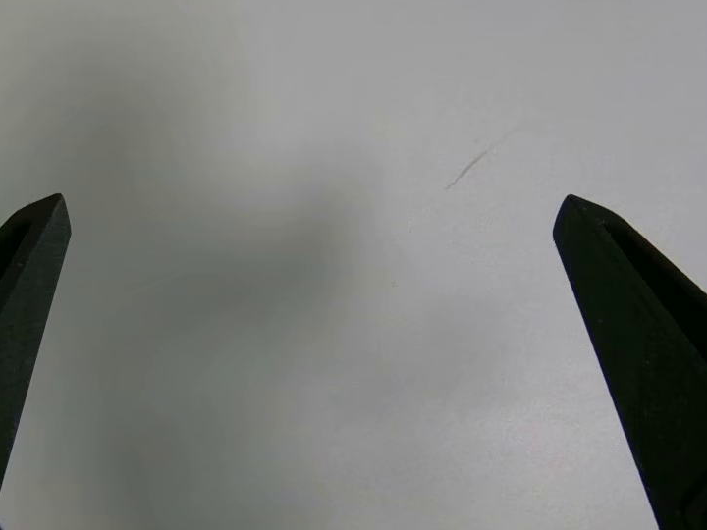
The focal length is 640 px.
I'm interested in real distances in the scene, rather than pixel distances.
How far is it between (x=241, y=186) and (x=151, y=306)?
63 millimetres

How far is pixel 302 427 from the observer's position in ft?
0.862

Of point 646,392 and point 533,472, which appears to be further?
point 533,472

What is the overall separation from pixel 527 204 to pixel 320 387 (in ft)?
0.363

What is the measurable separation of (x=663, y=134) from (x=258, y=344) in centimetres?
18.0

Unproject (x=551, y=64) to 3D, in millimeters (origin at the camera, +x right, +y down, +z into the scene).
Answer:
(78, -81, 267)

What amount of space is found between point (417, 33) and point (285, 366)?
0.484 ft

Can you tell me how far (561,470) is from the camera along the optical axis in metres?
0.265

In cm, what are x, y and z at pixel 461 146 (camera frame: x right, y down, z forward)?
(4.2, -4.8, 26.6)

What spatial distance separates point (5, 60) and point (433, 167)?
19.4cm

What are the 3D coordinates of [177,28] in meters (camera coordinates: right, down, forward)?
(-0.076, -0.102, 0.264)

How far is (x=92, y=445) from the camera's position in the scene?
26.1 centimetres

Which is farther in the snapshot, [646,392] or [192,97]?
[192,97]

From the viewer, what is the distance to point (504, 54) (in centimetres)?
26.7

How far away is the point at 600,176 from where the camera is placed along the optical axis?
0.875ft

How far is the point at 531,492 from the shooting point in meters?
0.265

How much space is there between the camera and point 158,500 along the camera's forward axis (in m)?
0.261

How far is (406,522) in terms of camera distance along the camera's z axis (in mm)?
264

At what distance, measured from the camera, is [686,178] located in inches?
10.52

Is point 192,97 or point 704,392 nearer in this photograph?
point 704,392

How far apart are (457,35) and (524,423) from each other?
0.158 m
